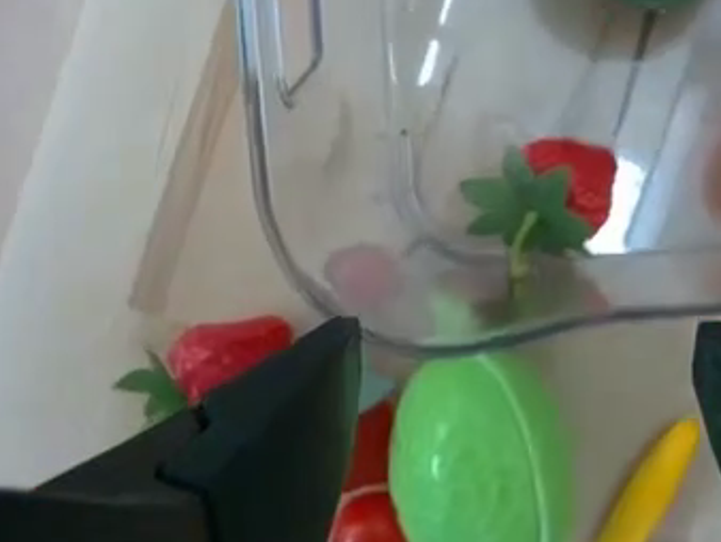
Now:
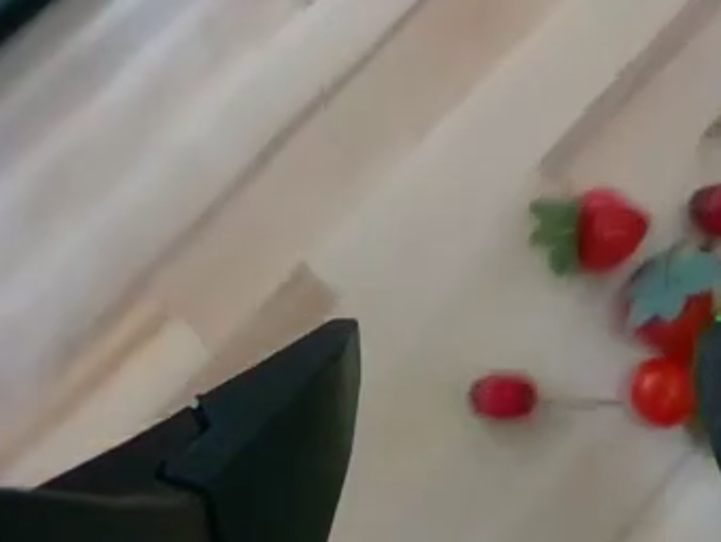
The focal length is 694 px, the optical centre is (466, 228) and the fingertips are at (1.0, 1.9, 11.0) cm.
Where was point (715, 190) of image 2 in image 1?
[343, 259]
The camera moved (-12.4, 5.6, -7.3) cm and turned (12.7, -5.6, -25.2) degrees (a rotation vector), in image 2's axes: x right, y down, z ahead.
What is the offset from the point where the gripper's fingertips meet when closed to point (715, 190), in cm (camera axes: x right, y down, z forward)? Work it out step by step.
Same point in image 1: (343, 259)
Lens distortion: small
Without the rotation = (343, 259) rotated by (-12.7, 5.6, 25.2) degrees = (373, 369)
Disparity in x = 373 − 715 = -342 px
Pixels from centre = 373 − 466 = -93 px
Depth = (focal length × move right − pixels from centre × move ahead) / disparity = (694 × (-12.4) − (-93) × (-7.3)) / (-342) = (-8605.6 − 678.9) / (-342) = -9284.5 / (-342) = 27.1 cm
Right of the camera = (x − centre x) × depth / focal length = (715 − 466) × 27.1 / 694 = 9.7 cm
Down from the camera = (y − centre y) × depth / focal length = (190 − 228) × 27.1 / 694 = -1.5 cm
Offset = (right, down, depth) − fingertips = (9.7, -1.5, 27.1) − (1.0, 1.9, 11.0) = (8.7, -3.4, 16.1) cm
Would the fingertips close on that exact spot? no
